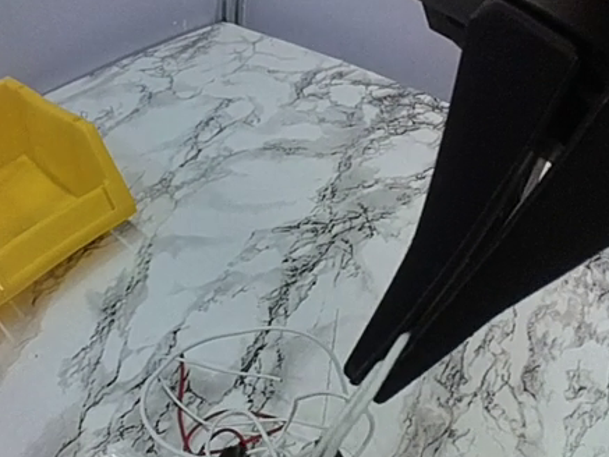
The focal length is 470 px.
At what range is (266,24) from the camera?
672 millimetres

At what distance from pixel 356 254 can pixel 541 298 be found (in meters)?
0.14

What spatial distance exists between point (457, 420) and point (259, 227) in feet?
0.62

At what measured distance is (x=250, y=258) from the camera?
0.32 meters

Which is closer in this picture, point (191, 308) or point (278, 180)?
point (191, 308)

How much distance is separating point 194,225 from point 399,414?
19.4cm

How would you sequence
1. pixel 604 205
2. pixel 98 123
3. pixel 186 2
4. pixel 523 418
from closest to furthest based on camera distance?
pixel 604 205
pixel 523 418
pixel 98 123
pixel 186 2

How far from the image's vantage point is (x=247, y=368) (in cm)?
26.0

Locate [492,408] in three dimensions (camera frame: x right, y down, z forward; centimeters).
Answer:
(11.3, 10.7, 25.3)

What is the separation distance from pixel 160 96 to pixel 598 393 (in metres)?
0.48

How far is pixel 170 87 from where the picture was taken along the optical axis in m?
0.49

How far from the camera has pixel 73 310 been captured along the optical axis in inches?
10.73

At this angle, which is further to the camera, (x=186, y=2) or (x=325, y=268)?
(x=186, y=2)

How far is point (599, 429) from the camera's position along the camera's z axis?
0.795 ft

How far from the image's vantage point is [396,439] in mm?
237

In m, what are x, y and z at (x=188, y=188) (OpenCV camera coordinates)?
(-0.092, -0.032, 0.368)

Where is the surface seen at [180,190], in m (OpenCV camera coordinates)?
(-0.099, -0.031, 0.365)

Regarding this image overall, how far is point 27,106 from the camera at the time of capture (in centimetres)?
31.8

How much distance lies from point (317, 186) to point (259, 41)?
0.31 metres

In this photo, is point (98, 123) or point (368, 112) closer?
point (98, 123)

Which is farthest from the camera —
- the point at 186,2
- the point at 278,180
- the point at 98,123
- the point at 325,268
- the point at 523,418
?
the point at 186,2

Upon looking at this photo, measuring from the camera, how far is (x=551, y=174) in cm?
6.9

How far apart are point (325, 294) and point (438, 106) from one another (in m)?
0.31
